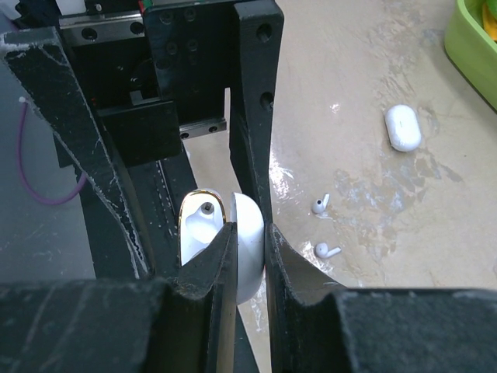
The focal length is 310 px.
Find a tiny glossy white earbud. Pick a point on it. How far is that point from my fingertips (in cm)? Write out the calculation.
Where the fingertips would meet: pixel (251, 228), depth ≈ 14.9 cm
Tiny glossy white earbud: pixel (323, 252), depth ≈ 37.1 cm
Ahead = object depth - fingertip depth = 37.1 - 14.9 = 22.2 cm
Right of the fingertips ≈ 8.5 cm
Down from the fingertips ≈ 5.6 cm
Straight-line distance = sqrt(ahead^2 + right^2 + down^2) = sqrt(22.2^2 + 8.5^2 + 5.6^2) = 24.4 cm
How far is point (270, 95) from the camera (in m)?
0.157
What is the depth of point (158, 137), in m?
0.183
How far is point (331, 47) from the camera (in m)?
0.471
